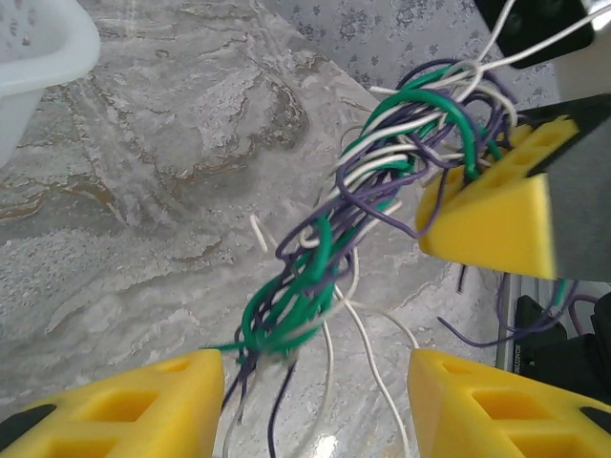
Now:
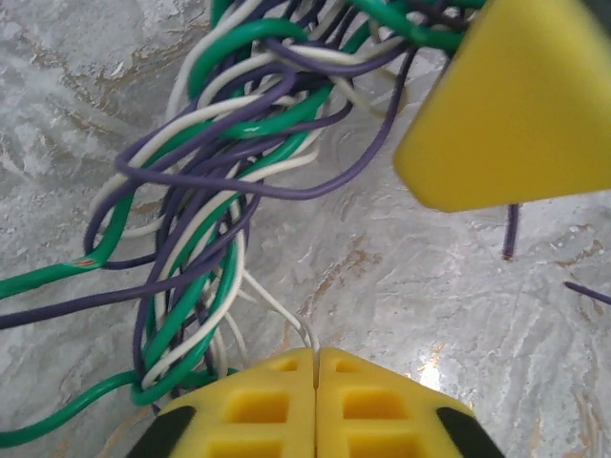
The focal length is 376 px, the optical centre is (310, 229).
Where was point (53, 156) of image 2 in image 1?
[142, 217]
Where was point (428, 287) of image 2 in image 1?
[331, 341]
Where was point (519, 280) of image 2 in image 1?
[383, 350]
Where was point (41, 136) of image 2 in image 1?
[137, 204]
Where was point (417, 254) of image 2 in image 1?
[330, 321]
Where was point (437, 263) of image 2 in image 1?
[340, 329]
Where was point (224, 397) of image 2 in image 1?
on the gripper
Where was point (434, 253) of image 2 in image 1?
[339, 323]
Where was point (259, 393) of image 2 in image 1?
moved
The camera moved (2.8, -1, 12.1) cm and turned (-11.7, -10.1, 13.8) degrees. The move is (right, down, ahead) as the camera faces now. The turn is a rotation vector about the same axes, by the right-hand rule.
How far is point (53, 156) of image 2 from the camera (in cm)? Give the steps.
Match in image 1: (142, 217)
Lens distortion: small
With the camera's turn undone = (142, 217) rotated by (11.7, 10.1, -13.8) degrees = (207, 174)
Parallax in x = 207 - 53 = 154 px
Pixels from centre = 207 - 310 = -103 px
Depth = (focal length * move right - pixels from centre * move ahead) / parallax = (376 * 2.8 - (-103) * 12.1) / 154 = (1052.8 - (-1246.3)) / 154 = 2299.1 / 154 = 14.9 cm
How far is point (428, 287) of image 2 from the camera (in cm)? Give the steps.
Match in image 1: (331, 341)
Lens distortion: small
With the camera's turn undone = (331, 341) rotated by (11.7, 10.1, -13.8) degrees = (414, 248)
Parallax in y = 248 - 287 = -39 px
Pixels from centre = 248 - 229 = 19 px
Depth = (focal length * move down - pixels from centre * move ahead) / parallax = (376 * (-1) - 19 * 12.1) / (-39) = (-376 - 229.9) / (-39) = -605.9 / (-39) = 15.5 cm
